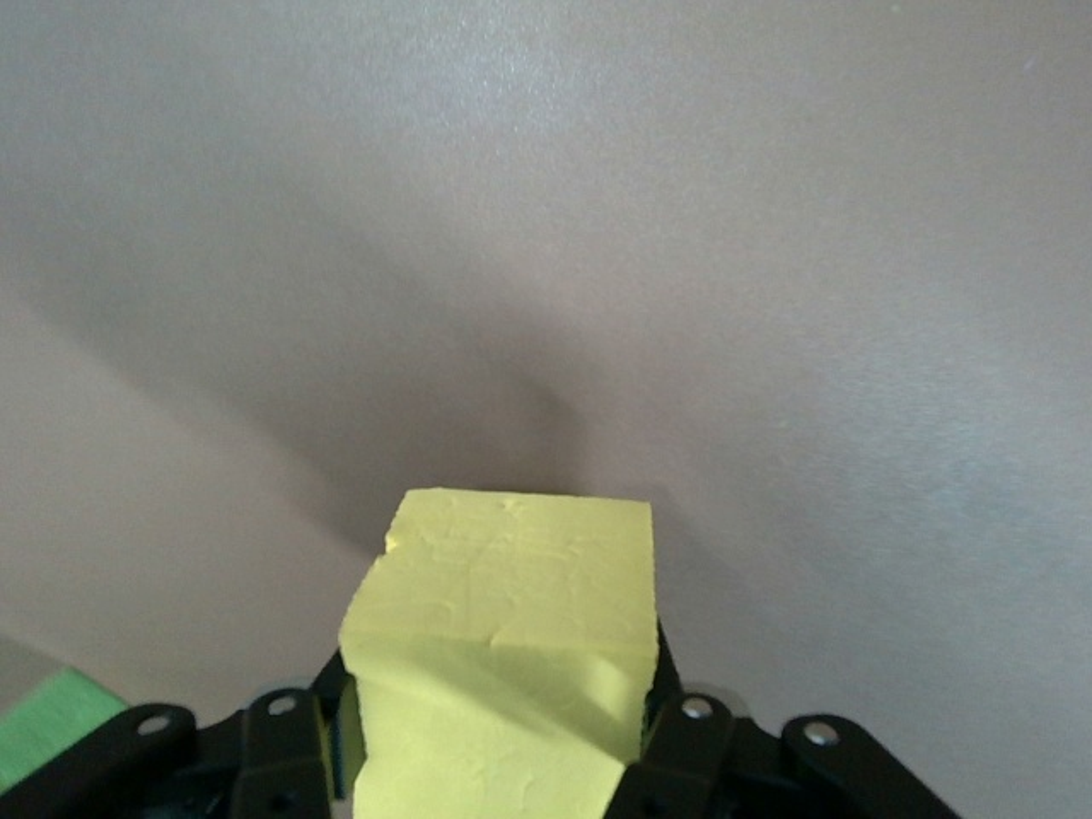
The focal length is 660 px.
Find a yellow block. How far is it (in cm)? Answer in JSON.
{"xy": [499, 632], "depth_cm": 12.2}
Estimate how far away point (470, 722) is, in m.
0.127
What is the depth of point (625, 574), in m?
0.142
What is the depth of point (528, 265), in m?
0.194
